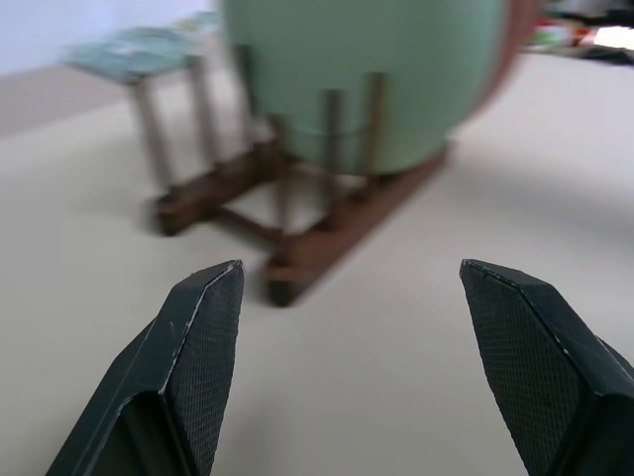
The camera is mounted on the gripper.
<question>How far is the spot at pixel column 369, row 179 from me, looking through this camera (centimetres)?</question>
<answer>~25.1 centimetres.</answer>
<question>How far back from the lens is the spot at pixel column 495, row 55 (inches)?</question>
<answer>~8.2 inches.</answer>
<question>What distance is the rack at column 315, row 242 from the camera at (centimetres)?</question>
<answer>~22.1 centimetres.</answer>
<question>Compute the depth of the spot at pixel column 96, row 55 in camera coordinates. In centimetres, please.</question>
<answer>~54.2 centimetres.</answer>
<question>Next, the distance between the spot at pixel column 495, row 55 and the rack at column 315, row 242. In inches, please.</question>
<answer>~5.6 inches.</answer>
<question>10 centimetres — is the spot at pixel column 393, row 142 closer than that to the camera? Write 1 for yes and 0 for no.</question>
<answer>0</answer>
